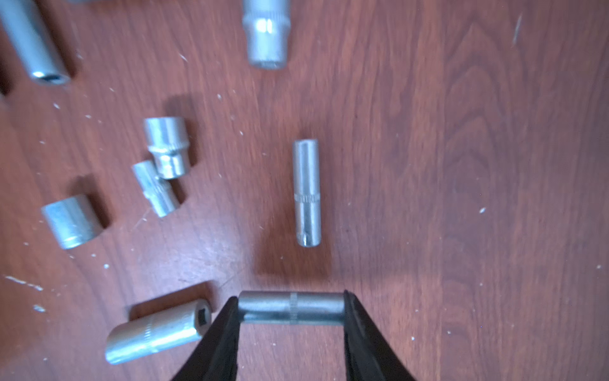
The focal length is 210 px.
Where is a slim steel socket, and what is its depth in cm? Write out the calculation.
Pixel: (305, 156)
Endpoints: (305, 139), (308, 246)
Size in pixels = sqrt((308 - 305)^2 + (246 - 139)^2) = 107 px
Physical size ≈ 4.4 cm
Depth = focal length * physical size / size in pixels = 210 * 4.4 / 107 = 8.6 cm
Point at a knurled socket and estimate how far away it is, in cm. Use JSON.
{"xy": [168, 142], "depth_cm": 8.4}
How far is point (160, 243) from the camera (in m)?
0.107
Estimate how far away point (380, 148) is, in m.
0.098
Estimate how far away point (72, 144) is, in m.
0.096
